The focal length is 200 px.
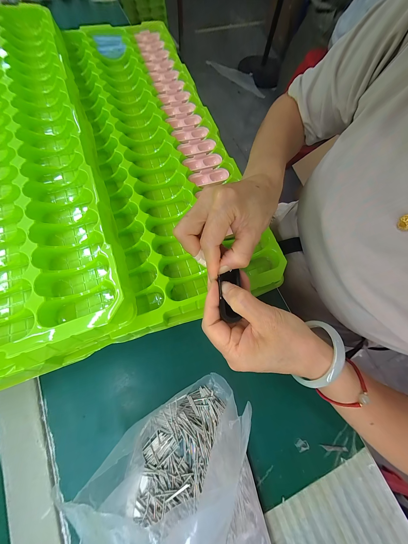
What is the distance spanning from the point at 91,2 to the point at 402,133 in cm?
69.7

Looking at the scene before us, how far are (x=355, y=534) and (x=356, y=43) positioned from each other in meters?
0.48

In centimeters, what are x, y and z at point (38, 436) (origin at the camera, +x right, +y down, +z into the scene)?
(-16.4, 16.3, 19.5)

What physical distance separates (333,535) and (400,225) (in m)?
0.29

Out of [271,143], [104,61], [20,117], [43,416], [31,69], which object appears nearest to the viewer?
[43,416]

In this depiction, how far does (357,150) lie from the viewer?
0.19 meters

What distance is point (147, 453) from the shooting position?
19.6 centimetres

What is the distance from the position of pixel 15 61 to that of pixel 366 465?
0.70 metres

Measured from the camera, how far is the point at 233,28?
5.400 ft

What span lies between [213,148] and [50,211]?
0.25m

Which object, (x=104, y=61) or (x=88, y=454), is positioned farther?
(x=104, y=61)

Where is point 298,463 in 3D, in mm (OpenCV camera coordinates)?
(98, 197, 202)

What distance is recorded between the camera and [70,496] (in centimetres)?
17.0

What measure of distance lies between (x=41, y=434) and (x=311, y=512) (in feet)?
0.90

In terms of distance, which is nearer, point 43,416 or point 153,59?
point 43,416

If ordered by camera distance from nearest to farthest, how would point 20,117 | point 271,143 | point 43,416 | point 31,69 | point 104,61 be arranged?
point 43,416, point 271,143, point 20,117, point 31,69, point 104,61

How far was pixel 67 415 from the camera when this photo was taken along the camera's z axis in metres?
0.20

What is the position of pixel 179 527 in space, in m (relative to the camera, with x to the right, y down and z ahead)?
(-0.022, 0.224, 0.172)

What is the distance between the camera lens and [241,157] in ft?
4.76

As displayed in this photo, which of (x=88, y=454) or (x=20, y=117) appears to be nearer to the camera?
(x=88, y=454)

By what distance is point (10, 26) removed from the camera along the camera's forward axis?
12.67 inches

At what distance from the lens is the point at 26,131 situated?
26.3cm

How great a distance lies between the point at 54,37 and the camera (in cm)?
31.7
